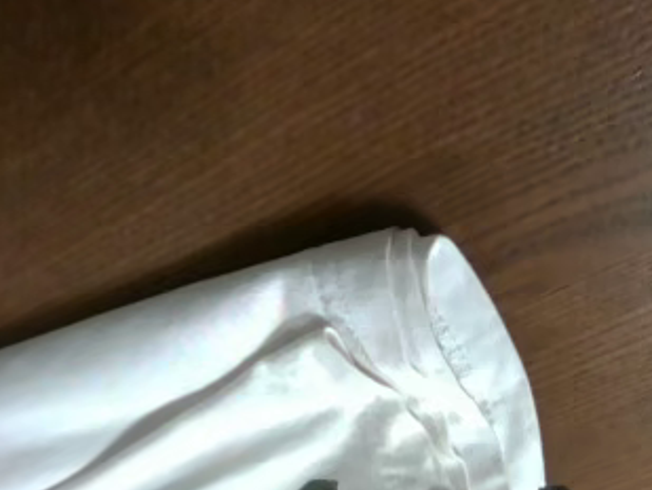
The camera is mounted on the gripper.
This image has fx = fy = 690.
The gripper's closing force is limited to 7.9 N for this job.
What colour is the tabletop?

Brown

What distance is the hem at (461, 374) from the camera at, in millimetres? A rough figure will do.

175

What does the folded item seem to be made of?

Smooth, shiny fabric

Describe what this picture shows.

A piece of shiny white fabric lies folded on a brown wooden surface, with dark tips just visible at the bottom edge.

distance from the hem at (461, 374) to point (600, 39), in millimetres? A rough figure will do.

89

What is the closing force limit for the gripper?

7.9 N

